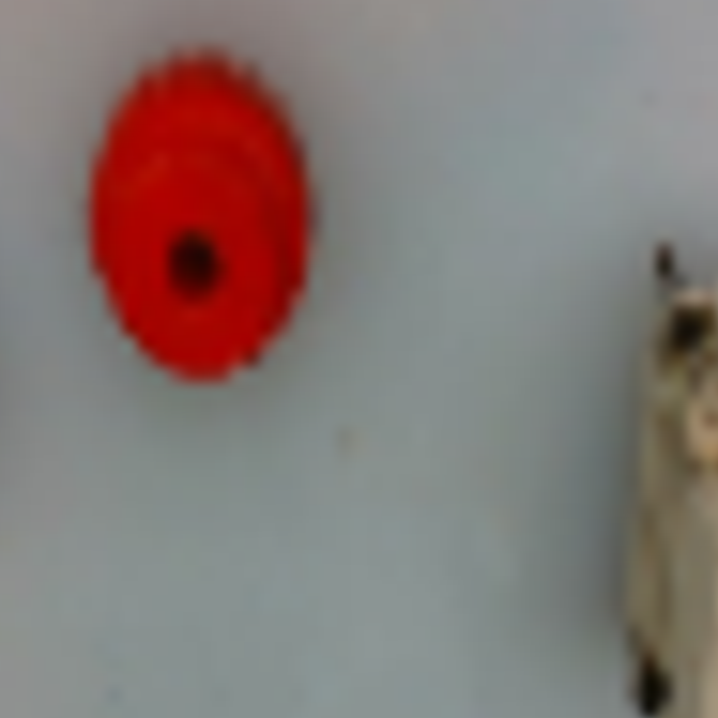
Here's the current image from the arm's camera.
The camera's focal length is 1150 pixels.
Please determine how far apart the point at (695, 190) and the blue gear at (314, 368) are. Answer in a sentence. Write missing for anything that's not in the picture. missing
Can you see the red gear? (Y/N) Y
Please determine whether the point at (221, 38) is closer to the camera than the point at (297, 695). (Y/N) Y
